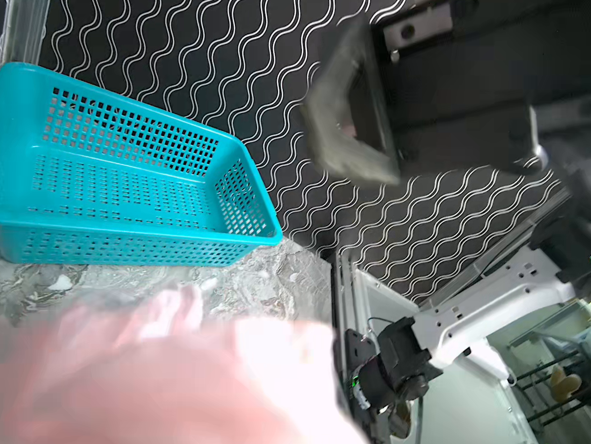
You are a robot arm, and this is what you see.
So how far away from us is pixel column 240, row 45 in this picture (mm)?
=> 521 mm
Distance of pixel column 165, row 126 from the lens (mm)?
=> 531 mm
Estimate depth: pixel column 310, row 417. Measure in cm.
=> 7.3 cm
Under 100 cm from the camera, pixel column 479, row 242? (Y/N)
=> Y
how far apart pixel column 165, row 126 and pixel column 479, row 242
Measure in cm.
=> 70.4 cm
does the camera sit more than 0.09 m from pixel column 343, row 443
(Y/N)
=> N
